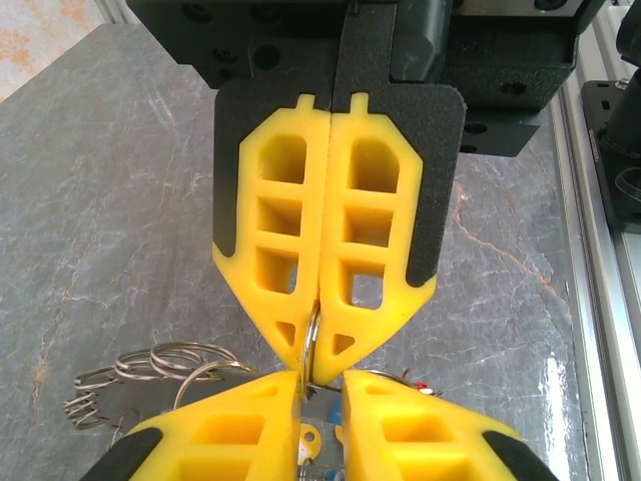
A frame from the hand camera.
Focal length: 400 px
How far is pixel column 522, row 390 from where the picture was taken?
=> 24 centimeters.
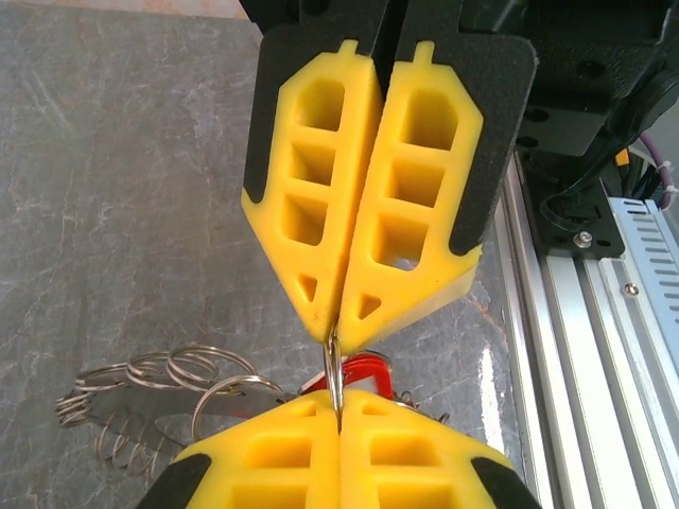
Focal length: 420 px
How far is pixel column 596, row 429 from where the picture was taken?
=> 26 centimeters.
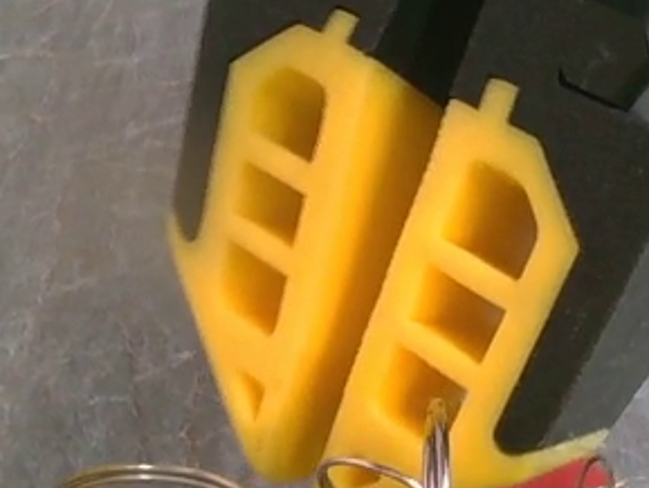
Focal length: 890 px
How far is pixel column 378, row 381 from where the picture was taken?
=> 11 centimeters.
